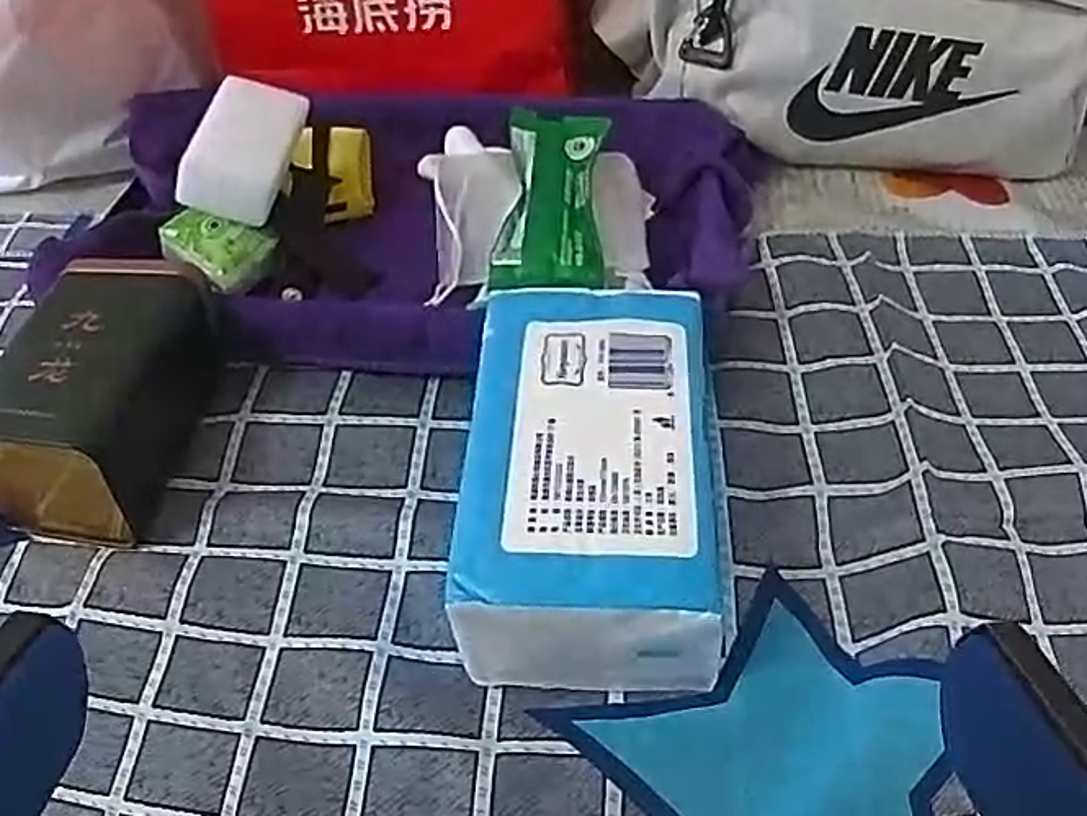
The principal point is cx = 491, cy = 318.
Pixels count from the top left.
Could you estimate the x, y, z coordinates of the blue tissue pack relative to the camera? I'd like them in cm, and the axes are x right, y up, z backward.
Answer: (2.3, -7.6, -31.3)
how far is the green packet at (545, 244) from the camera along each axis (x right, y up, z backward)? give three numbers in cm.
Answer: (1.3, 4.3, -47.8)
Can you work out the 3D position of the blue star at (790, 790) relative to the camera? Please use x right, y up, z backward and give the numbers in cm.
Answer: (9.0, -15.0, -30.1)
